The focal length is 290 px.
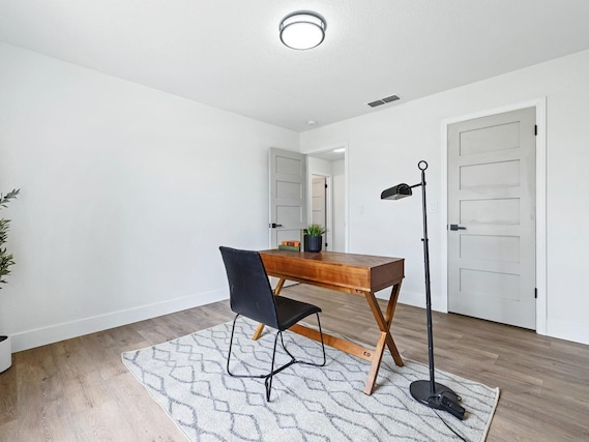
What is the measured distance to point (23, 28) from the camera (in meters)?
2.09

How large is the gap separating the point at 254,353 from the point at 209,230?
1836 mm

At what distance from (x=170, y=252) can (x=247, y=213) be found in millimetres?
1244

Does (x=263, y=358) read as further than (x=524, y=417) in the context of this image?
Yes

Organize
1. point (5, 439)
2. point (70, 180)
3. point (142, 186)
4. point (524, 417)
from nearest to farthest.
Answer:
point (5, 439) < point (524, 417) < point (70, 180) < point (142, 186)

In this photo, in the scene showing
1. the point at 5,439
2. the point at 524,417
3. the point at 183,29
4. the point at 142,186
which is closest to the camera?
the point at 5,439

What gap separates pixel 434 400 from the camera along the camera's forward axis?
1.73 meters

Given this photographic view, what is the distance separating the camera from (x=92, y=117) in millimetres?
2723

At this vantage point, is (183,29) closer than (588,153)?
Yes

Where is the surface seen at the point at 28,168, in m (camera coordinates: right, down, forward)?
(-2.27, -0.45, 2.37)

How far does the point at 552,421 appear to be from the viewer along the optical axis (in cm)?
163

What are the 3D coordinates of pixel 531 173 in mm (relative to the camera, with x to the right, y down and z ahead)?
(2263, -456, 2885)

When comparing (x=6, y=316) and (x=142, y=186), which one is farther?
(x=142, y=186)

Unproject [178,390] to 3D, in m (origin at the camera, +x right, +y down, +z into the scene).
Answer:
(-0.75, 1.09, 1.82)

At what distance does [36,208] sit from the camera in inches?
94.9

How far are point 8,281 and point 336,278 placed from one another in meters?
2.66

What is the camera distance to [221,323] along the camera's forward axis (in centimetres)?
299

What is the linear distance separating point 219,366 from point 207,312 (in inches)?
52.0

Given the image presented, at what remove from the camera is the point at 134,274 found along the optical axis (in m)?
3.01

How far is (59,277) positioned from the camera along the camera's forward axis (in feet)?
8.30

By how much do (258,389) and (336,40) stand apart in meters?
2.65

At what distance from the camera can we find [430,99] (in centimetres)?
349

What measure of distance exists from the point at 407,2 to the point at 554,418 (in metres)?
2.64
